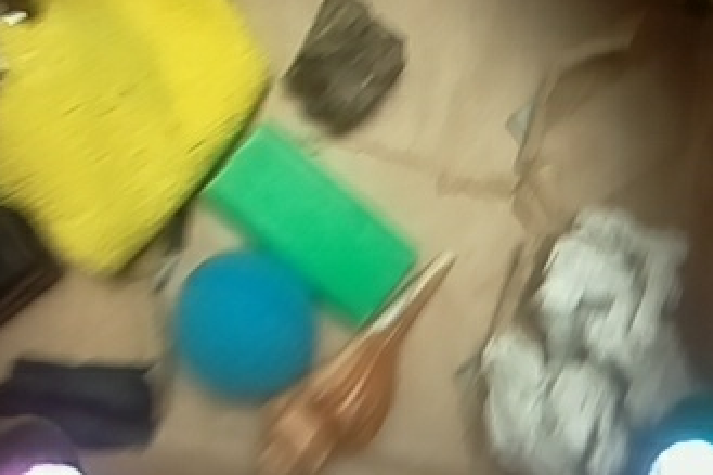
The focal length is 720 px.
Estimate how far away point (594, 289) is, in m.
0.18
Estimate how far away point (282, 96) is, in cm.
23.2
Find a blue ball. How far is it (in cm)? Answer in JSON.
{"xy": [245, 313], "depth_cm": 19.1}
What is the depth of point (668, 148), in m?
0.21
